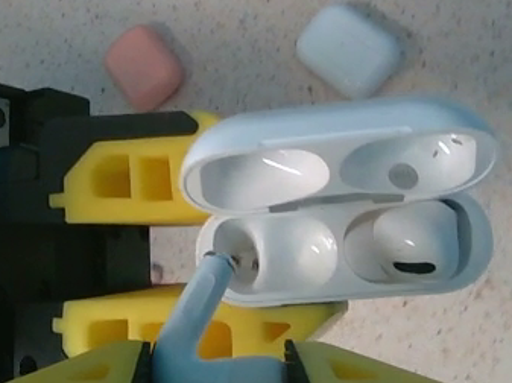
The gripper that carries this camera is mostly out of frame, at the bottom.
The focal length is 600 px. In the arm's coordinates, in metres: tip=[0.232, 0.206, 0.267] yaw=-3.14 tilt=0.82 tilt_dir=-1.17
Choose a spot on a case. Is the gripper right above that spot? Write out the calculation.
Case: at (414, 174)
Spot straight below the gripper: (219, 369)
Offset right in the image ≈ 0.030 m
Offset up in the image ≈ 0.033 m
Image right, in the arm's axes = (cos(yaw), sin(yaw)) = (cos(-3.14), sin(-3.14)) = (-1.000, -0.002)
Image up, in the arm's axes = (-sin(yaw), cos(yaw)) = (0.002, -1.000)
Move = offset right * image right + offset up * image up = 0.030 * (-1.000, -0.002) + 0.033 * (0.002, -1.000) = (-0.030, -0.033) m
Target = tip + move = (0.232, 0.206) + (-0.030, -0.033) = (0.202, 0.173) m
Distance to move = sqrt((-0.030)^2 + (-0.033)^2) = 0.045 m
Lined up (within 0.02 m)? 0.045 >= 0.02, so no
